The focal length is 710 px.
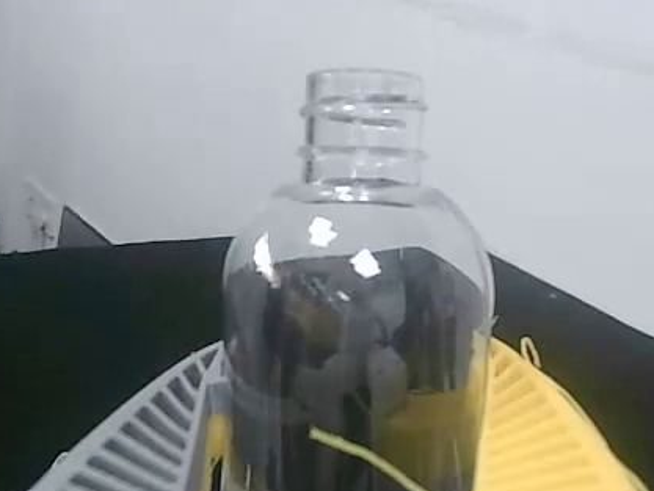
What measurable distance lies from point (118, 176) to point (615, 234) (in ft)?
2.952

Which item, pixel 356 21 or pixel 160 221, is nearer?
pixel 356 21

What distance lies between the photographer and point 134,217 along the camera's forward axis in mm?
1230

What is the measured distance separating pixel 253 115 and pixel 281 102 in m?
0.063

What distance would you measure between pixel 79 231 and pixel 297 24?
0.707 meters

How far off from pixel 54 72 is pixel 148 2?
35.6cm

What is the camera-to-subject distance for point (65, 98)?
1.365 metres

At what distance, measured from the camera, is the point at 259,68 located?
0.937 metres

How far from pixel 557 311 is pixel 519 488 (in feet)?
1.844

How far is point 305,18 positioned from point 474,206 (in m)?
0.332

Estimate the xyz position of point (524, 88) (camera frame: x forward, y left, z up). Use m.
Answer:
(0.651, -0.182, 0.144)

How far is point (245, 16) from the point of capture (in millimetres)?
944

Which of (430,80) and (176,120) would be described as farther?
(176,120)

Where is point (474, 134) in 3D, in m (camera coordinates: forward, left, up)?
(0.695, -0.145, 0.109)

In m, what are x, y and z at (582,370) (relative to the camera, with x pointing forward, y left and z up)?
(0.558, -0.200, -0.098)

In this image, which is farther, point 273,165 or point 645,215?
point 273,165

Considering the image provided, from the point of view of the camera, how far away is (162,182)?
3.776 ft

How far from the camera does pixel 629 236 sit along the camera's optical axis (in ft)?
1.955

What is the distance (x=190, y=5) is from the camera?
1.038 meters

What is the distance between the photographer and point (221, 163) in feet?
3.361

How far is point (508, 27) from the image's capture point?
656mm
